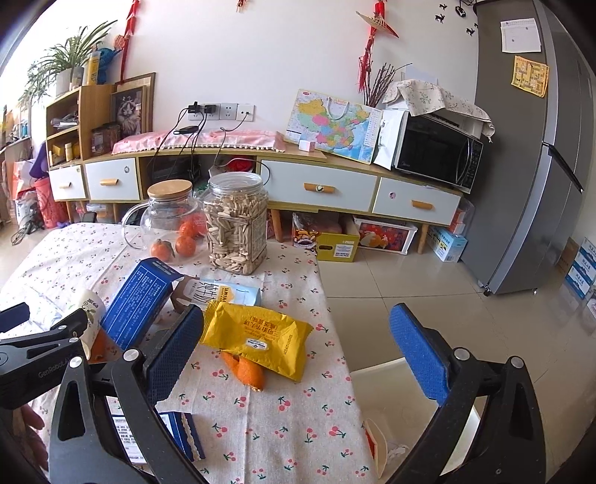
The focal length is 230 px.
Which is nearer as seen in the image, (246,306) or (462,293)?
(246,306)

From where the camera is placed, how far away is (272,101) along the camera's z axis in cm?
92.7

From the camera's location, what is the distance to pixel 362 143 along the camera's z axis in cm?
93.5

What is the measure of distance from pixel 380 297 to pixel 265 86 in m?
1.043

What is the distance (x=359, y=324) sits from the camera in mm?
694

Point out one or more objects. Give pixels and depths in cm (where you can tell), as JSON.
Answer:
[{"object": "yellow wrapper", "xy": [257, 335], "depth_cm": 24.5}, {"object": "white bin", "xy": [395, 410]}]

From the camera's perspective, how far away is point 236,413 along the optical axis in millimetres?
180

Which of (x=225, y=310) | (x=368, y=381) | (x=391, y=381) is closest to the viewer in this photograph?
(x=225, y=310)

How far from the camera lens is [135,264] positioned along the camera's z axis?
13.38 inches

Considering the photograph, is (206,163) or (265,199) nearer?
(265,199)

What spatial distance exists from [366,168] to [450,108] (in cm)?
44.7

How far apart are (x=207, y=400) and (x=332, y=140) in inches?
40.05

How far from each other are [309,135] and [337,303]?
721 millimetres

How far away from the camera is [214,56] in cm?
76.8

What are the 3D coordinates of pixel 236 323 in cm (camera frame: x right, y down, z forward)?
(-7.0, 9.2, 24.4)

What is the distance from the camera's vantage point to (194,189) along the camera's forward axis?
88.9cm

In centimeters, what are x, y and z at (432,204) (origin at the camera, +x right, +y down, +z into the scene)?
(62.0, -17.7, 92.5)

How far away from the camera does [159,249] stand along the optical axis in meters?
0.348
